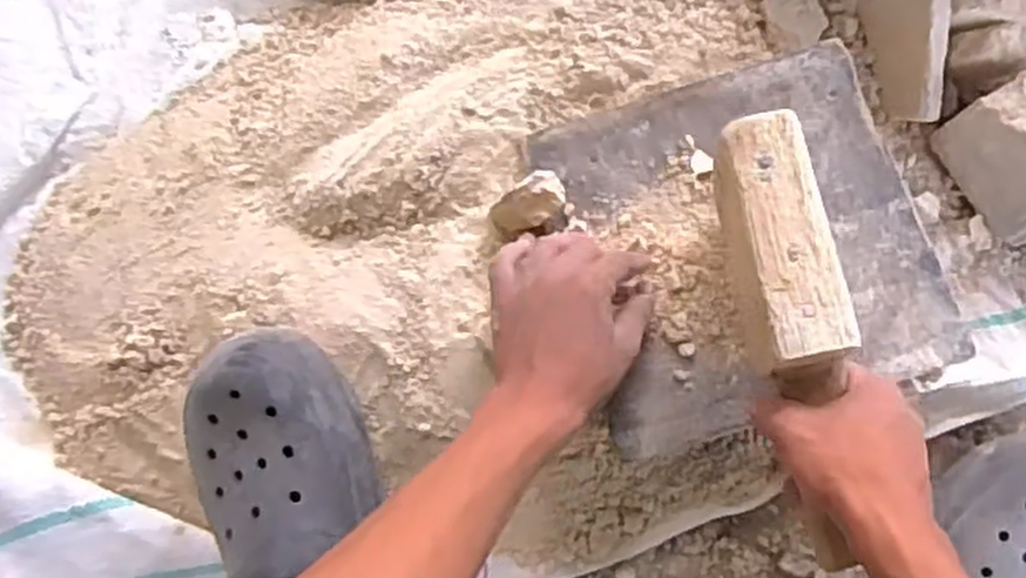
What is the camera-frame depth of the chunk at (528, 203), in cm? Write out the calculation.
Edge pixels: (487, 218), (567, 200)
Physical size across the line of sight: about 5.6 cm
Apparent size = sqrt((567 - 487)^2 + (218 - 200)^2) = 82 px
Focal length: about 900 px
Depth = focal length * physical size / apparent size = 900 * 5.6 / 82 = 61.5 cm
